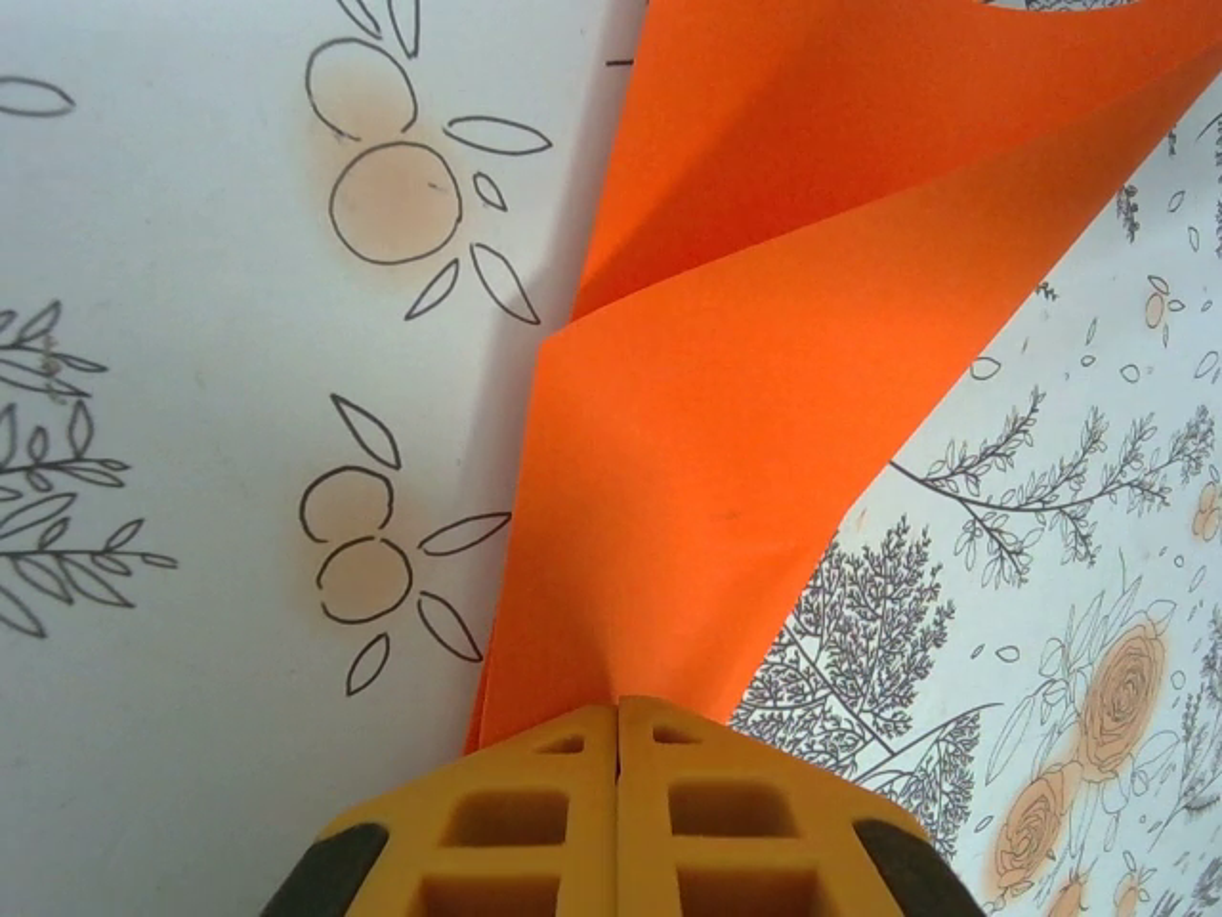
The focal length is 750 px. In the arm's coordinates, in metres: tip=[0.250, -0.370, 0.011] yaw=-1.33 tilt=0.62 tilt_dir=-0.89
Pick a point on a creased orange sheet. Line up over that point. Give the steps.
Creased orange sheet: at (846, 180)
Spot straight below the gripper: (606, 729)
Gap right in the image ≈ 0.031 m
Gap up in the image ≈ 0.067 m
Image right, in the arm's axes = (cos(yaw), sin(yaw)) = (cos(-1.33), sin(-1.33)) = (0.238, -0.971)
Image up, in the arm's axes = (-sin(yaw), cos(yaw)) = (0.971, 0.238)
Move = gap right * image right + gap up * image up = 0.031 * (0.238, -0.971) + 0.067 * (0.971, 0.238) = (0.072, -0.014) m
Target = tip + move = (0.250, -0.370) + (0.072, -0.014) = (0.322, -0.384) m
Distance to move = sqrt(0.072^2 + (-0.014)^2) = 0.073 m
Lined up to begin with (within 0.02 m)? 0.073 >= 0.02, so no
